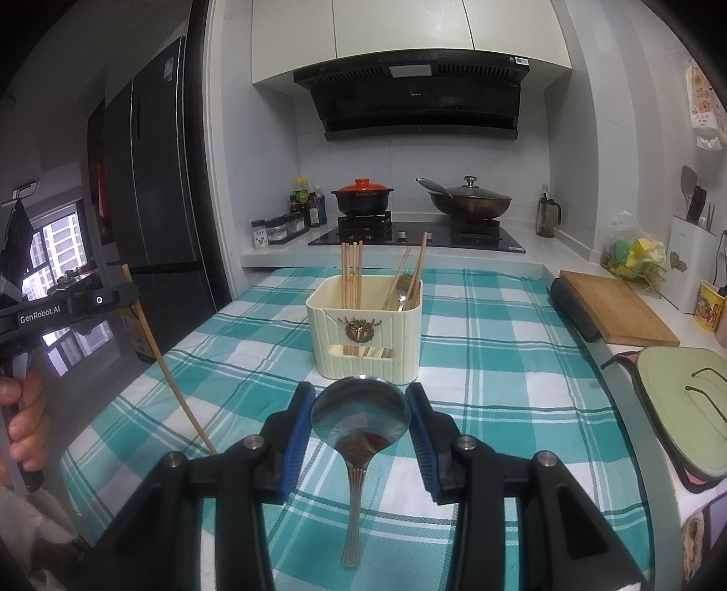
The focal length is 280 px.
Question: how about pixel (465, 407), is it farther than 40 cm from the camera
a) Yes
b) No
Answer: b

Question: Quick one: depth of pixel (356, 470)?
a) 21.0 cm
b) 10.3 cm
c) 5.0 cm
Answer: b

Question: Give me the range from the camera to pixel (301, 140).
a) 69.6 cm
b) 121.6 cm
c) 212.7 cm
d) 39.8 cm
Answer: b

